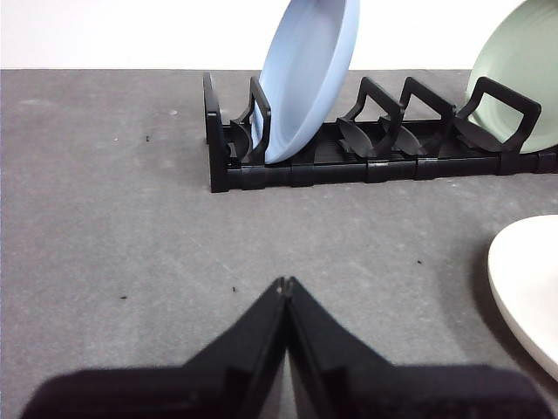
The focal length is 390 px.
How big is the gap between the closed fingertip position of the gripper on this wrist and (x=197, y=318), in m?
0.144

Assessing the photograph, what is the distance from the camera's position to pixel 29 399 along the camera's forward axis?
208 millimetres

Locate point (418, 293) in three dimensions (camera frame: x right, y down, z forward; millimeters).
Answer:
(97, 61, 288)

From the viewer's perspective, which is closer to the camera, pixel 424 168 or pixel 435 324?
pixel 435 324

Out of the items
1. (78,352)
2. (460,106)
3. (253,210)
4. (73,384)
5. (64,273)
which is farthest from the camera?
(460,106)

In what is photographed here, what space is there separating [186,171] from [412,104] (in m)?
0.385

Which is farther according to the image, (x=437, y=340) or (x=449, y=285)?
(x=449, y=285)

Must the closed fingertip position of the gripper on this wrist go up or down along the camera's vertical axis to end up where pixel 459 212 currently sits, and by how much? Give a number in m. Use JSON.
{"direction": "up", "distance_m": 0.025}

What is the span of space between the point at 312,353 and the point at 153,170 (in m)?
0.357

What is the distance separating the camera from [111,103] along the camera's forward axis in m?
0.540

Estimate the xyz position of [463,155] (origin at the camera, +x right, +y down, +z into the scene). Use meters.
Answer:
(0.192, -0.059, 0.430)

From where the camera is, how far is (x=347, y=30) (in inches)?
11.68

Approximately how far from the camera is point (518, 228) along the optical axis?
31.5 centimetres

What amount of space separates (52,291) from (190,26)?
0.532 metres

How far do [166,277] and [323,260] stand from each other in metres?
0.118

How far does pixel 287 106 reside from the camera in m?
0.428

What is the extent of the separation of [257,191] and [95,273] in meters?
0.162

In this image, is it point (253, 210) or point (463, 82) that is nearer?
point (253, 210)

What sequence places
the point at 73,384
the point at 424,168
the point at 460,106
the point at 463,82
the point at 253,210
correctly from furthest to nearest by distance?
the point at 463,82 > the point at 460,106 > the point at 424,168 > the point at 253,210 > the point at 73,384

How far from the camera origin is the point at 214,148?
1.181ft

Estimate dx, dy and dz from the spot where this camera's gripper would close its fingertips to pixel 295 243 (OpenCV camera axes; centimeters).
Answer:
(0.8, 0.1, 19.2)

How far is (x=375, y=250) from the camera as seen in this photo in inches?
12.74

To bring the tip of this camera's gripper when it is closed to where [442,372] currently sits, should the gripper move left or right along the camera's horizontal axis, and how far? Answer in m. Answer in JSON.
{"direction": "right", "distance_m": 0.022}

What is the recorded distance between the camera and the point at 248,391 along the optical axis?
71mm

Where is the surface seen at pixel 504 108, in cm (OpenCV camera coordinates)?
(27.4, -12.7, 49.8)

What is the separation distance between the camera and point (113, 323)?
0.823ft

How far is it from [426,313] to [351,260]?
0.221 feet
